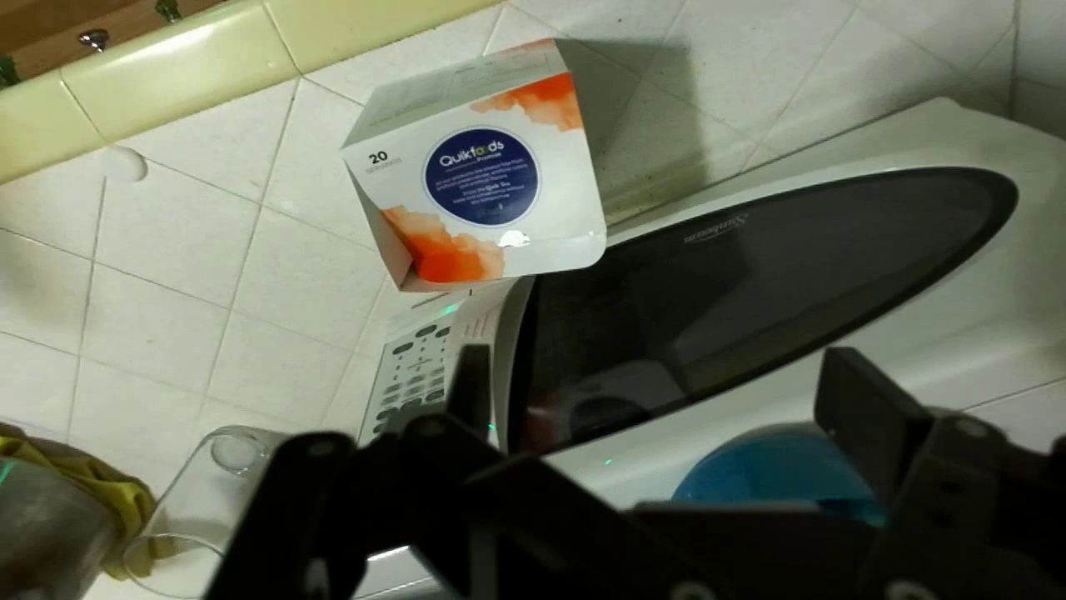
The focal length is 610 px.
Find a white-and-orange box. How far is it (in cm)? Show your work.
Pixel: (464, 152)
Endpoints: (361, 203), (587, 147)
Apparent span = √((587 − 361)² + (203 − 147)²) = 233 px
Real span ≈ 13.3 cm
Depth = focal length × real span ÷ apparent span = 610 × 13.3 ÷ 233 = 34.8 cm
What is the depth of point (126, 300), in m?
0.519
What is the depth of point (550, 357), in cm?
46.3
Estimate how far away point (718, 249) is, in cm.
47.0
